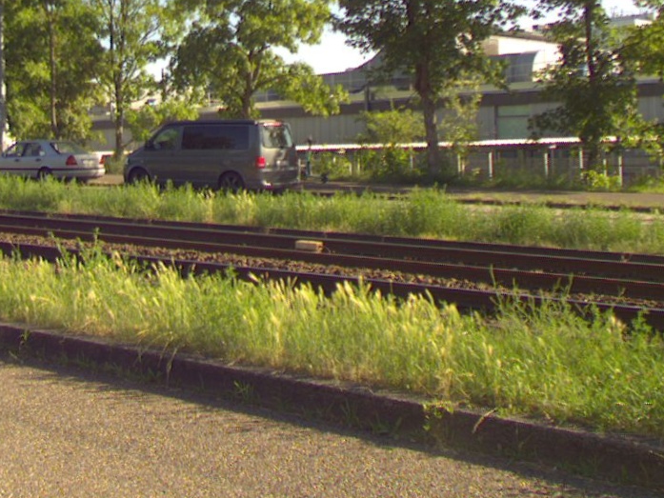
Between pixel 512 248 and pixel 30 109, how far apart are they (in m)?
38.1

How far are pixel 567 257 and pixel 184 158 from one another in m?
13.5

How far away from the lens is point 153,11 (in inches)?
1467

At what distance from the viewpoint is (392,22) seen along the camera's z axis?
26150 millimetres

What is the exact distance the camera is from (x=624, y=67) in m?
28.5

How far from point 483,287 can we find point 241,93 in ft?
91.7

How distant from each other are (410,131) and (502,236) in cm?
1858

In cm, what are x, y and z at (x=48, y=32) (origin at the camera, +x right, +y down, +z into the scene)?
(-1072, -796, 3484)

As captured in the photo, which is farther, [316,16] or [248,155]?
[316,16]

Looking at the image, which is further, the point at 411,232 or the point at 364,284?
the point at 411,232

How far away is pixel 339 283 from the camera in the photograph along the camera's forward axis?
30.9 feet

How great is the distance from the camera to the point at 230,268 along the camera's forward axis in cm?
1063

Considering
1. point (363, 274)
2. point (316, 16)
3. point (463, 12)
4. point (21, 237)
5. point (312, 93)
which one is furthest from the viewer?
point (312, 93)

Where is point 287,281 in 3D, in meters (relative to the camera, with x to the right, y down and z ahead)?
(-0.45, 0.31, 9.66)

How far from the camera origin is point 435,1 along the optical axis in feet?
82.9

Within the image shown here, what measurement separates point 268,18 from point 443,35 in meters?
9.31

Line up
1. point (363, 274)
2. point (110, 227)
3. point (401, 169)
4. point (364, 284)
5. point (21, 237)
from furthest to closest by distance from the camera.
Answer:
point (401, 169) → point (110, 227) → point (21, 237) → point (363, 274) → point (364, 284)

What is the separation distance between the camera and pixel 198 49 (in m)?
33.3

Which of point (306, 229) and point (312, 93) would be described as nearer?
point (306, 229)

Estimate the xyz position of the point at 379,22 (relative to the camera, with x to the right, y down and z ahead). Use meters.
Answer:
(1.25, -5.78, 25.49)

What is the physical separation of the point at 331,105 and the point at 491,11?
10037 mm

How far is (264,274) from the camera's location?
9.80m

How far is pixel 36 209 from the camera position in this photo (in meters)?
16.7
